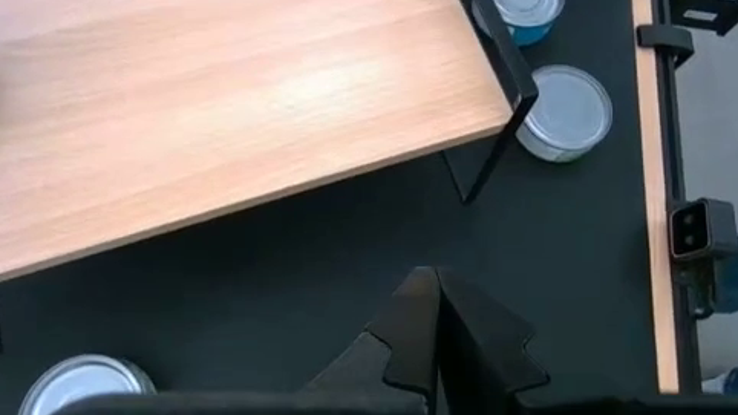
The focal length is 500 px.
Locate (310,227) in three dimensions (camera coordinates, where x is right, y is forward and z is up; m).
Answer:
(-0.051, 0.435, -0.017)

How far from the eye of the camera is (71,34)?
12.47 inches

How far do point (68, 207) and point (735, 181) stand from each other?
1.57m

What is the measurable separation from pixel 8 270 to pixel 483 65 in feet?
0.98

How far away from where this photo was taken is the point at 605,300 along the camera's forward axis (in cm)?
42.1

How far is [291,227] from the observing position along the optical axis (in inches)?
17.09

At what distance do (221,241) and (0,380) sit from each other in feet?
0.64

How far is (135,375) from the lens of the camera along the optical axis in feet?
1.19

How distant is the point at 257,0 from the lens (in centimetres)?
32.9

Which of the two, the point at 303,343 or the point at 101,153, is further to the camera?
the point at 303,343

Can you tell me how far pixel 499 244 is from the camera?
1.426 feet

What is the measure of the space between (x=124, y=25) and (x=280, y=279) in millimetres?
219

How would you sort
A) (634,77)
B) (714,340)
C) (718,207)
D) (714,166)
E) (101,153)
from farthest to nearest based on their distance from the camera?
1. (714,166)
2. (714,340)
3. (634,77)
4. (718,207)
5. (101,153)

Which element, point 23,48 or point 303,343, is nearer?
point 23,48

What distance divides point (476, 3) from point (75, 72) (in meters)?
0.25

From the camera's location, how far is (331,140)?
29.9 cm

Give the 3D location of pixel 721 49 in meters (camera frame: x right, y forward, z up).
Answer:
(1.063, 1.449, 0.475)

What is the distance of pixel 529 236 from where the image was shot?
0.44m

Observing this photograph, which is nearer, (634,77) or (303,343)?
(303,343)

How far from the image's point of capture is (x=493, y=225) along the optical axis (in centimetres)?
43.9

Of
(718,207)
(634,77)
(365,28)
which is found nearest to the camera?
(365,28)

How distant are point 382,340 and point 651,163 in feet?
1.57

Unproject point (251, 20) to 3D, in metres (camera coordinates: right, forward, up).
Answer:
(-0.076, 0.324, 0.121)
